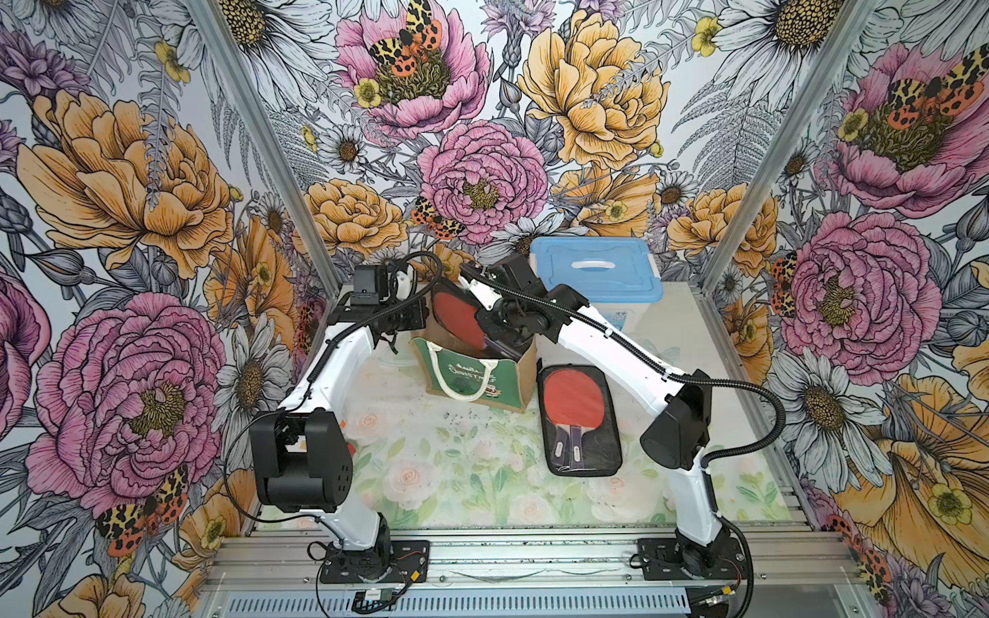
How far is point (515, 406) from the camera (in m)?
0.936
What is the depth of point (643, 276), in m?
1.022
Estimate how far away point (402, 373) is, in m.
1.034
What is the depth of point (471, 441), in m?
0.918
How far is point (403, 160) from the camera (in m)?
0.976
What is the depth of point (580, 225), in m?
1.123
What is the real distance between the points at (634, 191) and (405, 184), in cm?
60.3
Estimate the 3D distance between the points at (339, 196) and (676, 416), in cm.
96.9
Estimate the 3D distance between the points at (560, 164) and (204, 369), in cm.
89.2
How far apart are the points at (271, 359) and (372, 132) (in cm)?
59.3
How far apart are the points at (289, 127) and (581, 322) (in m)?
0.825
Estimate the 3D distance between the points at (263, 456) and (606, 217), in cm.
97.1
